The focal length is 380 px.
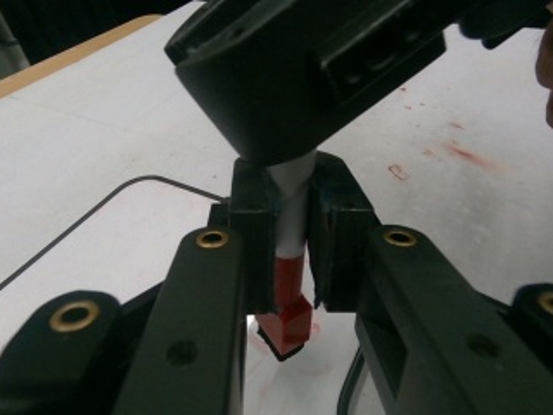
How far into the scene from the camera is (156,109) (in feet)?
0.976

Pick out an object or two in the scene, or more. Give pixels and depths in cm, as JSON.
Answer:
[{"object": "white barrel", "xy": [294, 203], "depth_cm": 9.4}]

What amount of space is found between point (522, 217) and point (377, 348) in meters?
0.157

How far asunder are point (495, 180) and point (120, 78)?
1.048ft

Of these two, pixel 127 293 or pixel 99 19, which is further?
pixel 99 19

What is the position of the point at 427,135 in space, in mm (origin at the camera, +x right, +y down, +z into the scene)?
(98, -47, 246)

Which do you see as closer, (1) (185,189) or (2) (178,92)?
(1) (185,189)

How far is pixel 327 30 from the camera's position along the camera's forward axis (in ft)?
0.213

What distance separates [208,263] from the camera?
66 millimetres

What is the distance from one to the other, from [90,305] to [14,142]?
279 mm

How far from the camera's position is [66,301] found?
0.203 feet

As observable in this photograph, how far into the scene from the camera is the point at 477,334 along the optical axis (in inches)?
1.99

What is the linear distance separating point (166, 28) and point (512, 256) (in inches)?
17.31

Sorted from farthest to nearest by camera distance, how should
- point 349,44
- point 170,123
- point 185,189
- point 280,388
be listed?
point 170,123 > point 185,189 > point 280,388 > point 349,44

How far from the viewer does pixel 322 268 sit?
0.275 feet

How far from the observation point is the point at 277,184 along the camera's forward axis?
0.299ft

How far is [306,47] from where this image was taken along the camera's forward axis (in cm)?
6.6

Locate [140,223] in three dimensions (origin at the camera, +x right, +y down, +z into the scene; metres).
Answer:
(-0.072, 0.009, 0.197)
